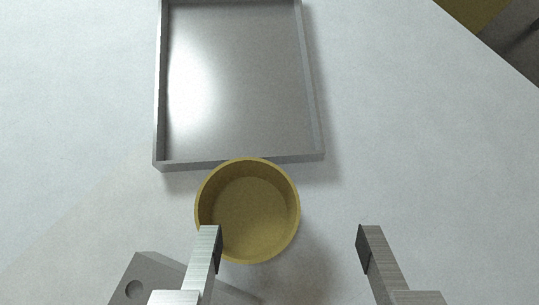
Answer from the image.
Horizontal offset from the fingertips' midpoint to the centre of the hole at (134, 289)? about 16.6 centimeters
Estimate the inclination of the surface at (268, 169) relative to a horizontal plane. about 88°
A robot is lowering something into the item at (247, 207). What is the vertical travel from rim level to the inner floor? about 7.9 centimeters
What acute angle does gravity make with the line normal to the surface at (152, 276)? about 0°
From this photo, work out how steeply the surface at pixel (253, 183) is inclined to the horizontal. about 0°
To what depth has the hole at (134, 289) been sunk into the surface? about 0.8 centimeters
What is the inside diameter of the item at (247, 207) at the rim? about 12.3 centimeters
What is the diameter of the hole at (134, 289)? about 2.1 centimeters
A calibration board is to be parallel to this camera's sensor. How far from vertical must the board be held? about 71°
